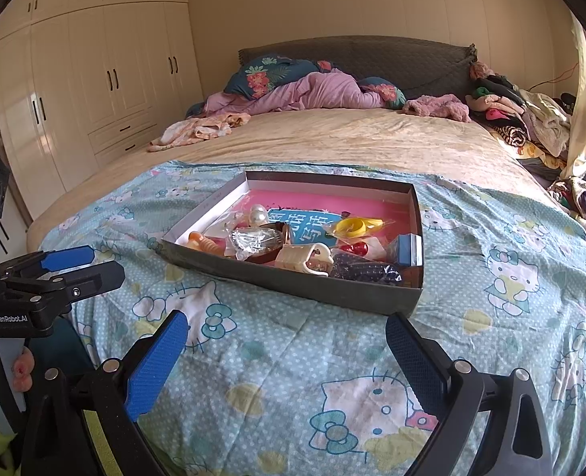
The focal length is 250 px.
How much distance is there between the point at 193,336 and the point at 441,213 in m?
0.38

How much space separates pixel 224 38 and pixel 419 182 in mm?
2775

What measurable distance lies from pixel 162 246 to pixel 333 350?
10.82 inches

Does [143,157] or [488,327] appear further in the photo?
[143,157]

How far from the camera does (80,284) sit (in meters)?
0.10

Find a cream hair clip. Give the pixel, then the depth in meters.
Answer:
(309,259), 0.231 meters

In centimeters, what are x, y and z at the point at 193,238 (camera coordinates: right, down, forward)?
(-13.1, 0.0, 30.7)

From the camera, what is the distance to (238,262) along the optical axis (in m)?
0.24

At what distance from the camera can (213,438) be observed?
139 mm

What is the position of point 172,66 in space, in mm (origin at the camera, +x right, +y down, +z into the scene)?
(-1311, -1910, 1989)

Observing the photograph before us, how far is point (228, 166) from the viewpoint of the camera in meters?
0.59

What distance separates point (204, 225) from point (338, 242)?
202 mm

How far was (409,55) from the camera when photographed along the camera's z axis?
1367mm

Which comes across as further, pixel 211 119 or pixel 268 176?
pixel 211 119

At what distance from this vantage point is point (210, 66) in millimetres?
2253

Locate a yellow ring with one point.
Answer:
[355,226]

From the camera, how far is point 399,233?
306 mm

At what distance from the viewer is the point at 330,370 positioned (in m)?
0.18

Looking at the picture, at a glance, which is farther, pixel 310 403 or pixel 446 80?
pixel 446 80
